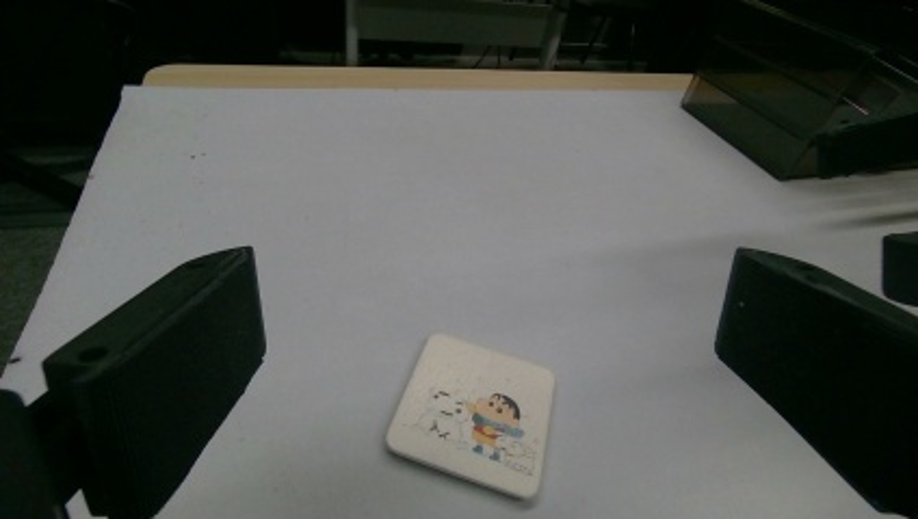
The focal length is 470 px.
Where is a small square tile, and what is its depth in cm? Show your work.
Location: (470, 429)
Opposite edges: (406, 388), (547, 438)
Span in pixels = √((547 − 406)² + (438 − 388)²) = 150 px
Actual span ≈ 5.9 cm
Depth = focal length × actual span / span in pixels = 470 × 5.9 / 150 = 18.5 cm
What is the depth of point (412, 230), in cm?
26.9
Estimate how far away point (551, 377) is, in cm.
20.4
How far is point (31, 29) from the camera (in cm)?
109.4
